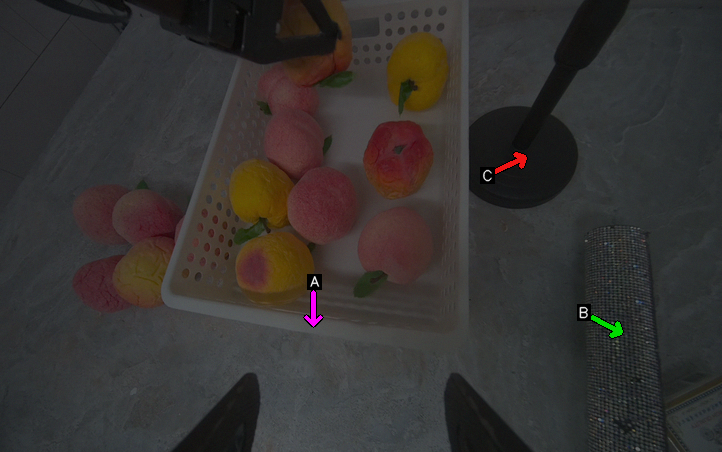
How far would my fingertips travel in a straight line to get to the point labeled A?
~3.9 inches

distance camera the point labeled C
~10.3 inches

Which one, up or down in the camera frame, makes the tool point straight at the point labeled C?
up

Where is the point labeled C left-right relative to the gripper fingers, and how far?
right: 7.0 inches

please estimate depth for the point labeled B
~7.4 inches

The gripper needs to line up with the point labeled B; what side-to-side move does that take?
right: 7.9 inches

